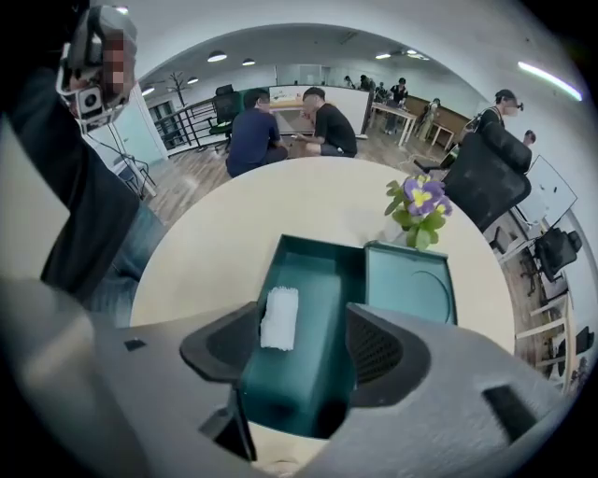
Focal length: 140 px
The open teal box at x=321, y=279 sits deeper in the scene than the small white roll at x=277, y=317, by 2.3 inches.
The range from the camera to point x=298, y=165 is 16.8 inches.
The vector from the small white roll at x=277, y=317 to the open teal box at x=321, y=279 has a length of 3.6 inches.
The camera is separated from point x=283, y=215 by 12.1 inches.
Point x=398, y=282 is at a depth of 6.0 inches.
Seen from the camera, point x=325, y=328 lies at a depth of 7.0 inches.
